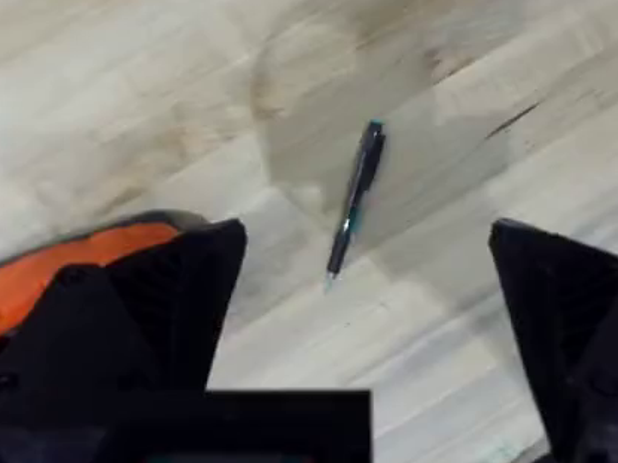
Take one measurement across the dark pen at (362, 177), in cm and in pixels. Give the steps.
Physical size ≈ 13.5 cm
Edge pixels: (334, 281), (378, 121)
Size in the image = √((378 − 334)² + (281 − 121)²) = 166 px
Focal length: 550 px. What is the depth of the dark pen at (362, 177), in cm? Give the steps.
Distance = focal length × physical size / size in the image = 550 × 13.5 / 166 = 44.7 cm
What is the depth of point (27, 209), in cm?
42.8
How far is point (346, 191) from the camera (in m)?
0.446
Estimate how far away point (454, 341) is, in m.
0.470
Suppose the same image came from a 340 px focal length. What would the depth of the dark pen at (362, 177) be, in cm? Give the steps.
Distance = focal length × physical size / size in the image = 340 × 13.5 / 166 = 27.7 cm
